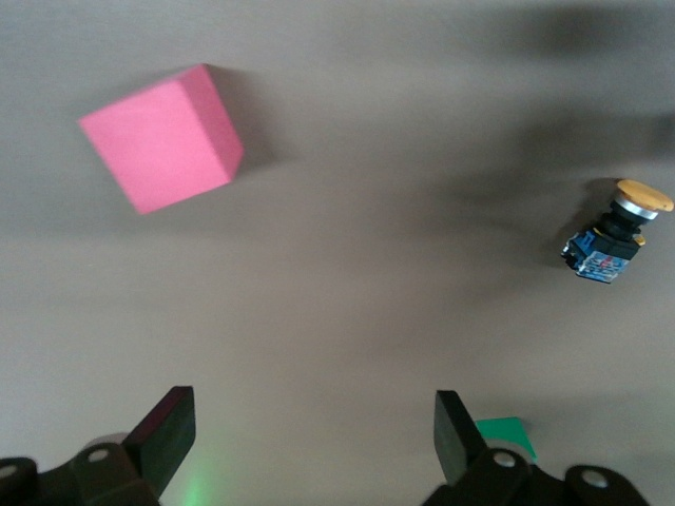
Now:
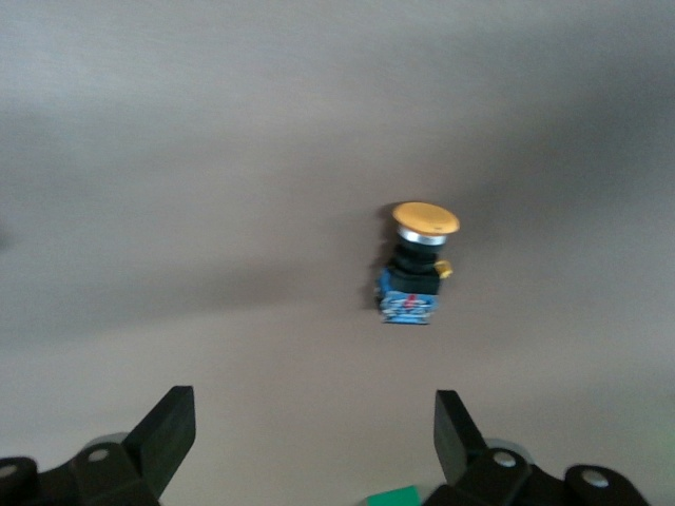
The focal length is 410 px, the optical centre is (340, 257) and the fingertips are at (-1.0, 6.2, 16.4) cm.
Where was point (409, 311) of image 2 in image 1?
[601, 270]
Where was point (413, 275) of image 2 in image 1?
[618, 241]
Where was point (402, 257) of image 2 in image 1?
[612, 224]
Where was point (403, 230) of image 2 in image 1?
[625, 201]
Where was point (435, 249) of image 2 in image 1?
[646, 222]
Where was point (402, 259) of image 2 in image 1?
[611, 226]
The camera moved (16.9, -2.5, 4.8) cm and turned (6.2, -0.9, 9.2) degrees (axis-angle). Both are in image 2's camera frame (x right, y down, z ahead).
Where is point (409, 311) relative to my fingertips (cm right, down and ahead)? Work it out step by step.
Same point in image 1: (601, 270)
Lens distortion: small
Without the rotation = (601, 270) rotated by (-6.2, 0.9, -9.2) degrees = (613, 272)
Parallax in x = 613 - 409 = 204 px
Pixels from centre = 613 - 340 = 273 px
Depth = (focal length × move right - pixels from centre × move ahead) / parallax = (410 × 16.9 - 273 × 4.8) / 204 = (6929 - 1310.4) / 204 = 5618.6 / 204 = 27.5 cm
Right of the camera = (x - centre x) × depth / focal length = (409 - 340) × 27.5 / 410 = 4.6 cm
Down from the camera = (y - centre y) × depth / focal length = (311 - 257) × 27.5 / 410 = 3.6 cm
From the fingertips = (right, down, depth) - fingertips = (4.6, 3.6, 27.5) - (-1.0, 6.2, 16.4) = (5.6, -2.6, 11.1) cm
Between the fingers? no
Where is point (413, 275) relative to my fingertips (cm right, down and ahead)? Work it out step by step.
Same point in image 1: (618, 241)
Lens distortion: small
Without the rotation = (618, 241) rotated by (-6.2, 0.9, -9.2) degrees = (624, 240)
Parallax in x = 624 - 413 = 211 px
Pixels from centre = 624 - 340 = 284 px
Depth = (focal length × move right - pixels from centre × move ahead) / parallax = (410 × 16.9 - 284 × 4.8) / 211 = (6929 - 1363.2) / 211 = 5565.8 / 211 = 26.4 cm
Right of the camera = (x - centre x) × depth / focal length = (413 - 340) × 26.4 / 410 = 4.7 cm
Down from the camera = (y - centre y) × depth / focal length = (275 - 257) × 26.4 / 410 = 1.2 cm
From the fingertips = (right, down, depth) - fingertips = (4.7, 1.2, 26.4) - (-1.0, 6.2, 16.4) = (5.7, -5.0, 10.0) cm
Between the fingers? no
